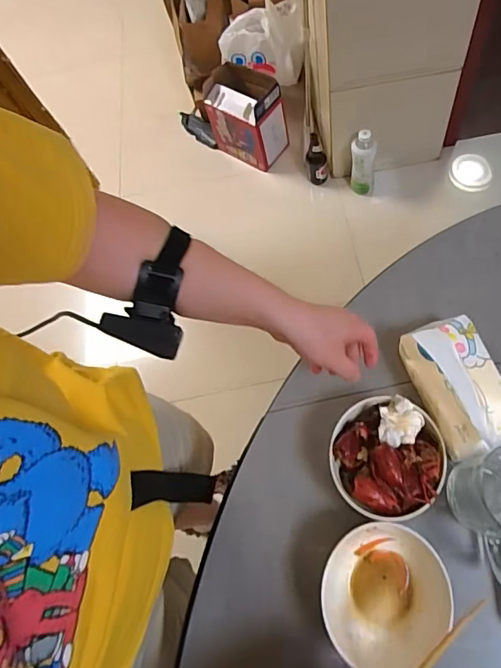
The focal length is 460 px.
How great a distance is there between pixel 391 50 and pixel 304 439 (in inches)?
47.77

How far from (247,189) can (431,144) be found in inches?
30.27

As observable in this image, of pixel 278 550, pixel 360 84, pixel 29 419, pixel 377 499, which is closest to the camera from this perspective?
pixel 29 419

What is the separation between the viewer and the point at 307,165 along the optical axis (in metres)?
1.70

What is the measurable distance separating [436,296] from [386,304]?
7.1 centimetres

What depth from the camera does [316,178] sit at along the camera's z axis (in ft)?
5.53

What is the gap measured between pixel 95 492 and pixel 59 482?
0.05 meters

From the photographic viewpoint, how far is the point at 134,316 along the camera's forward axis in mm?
431

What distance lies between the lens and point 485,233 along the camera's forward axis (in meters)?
0.62

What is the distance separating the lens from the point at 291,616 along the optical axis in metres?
0.52

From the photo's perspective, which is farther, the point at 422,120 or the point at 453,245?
the point at 422,120

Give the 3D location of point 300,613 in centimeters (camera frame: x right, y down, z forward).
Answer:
(5.6, 27.8, 52.2)

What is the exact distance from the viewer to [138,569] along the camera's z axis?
1.528 ft

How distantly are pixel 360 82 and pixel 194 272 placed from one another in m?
1.23

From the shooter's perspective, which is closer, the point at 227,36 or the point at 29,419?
the point at 29,419

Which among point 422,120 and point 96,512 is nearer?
point 96,512

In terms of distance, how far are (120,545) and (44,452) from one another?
0.15 meters

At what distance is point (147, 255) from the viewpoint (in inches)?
15.99

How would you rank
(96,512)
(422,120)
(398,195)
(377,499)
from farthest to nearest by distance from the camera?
(398,195)
(422,120)
(377,499)
(96,512)

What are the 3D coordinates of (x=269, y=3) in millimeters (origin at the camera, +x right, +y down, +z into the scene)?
(63, -1167, 1464)

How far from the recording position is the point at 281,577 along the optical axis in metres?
0.54

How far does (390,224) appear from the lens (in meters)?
1.64

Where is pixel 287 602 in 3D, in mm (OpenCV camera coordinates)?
(44, 271, 531)
